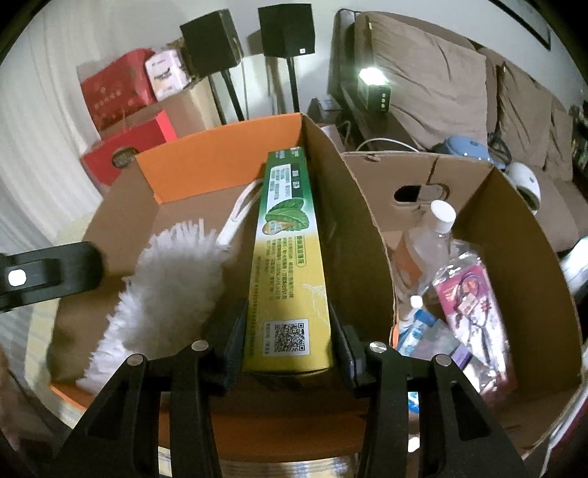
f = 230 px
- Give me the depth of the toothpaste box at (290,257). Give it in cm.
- about 13.2 cm
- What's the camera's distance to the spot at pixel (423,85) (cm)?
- about 51.3 cm
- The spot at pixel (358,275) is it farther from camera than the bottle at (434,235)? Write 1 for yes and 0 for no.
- 0
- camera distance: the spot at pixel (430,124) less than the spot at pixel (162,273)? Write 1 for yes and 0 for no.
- 0
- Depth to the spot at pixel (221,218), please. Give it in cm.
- about 27.5 cm
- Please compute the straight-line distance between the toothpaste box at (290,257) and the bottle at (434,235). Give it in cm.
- about 15.0 cm
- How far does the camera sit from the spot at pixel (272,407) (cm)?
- about 14.4 cm
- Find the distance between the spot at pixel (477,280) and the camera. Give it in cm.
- about 21.5 cm
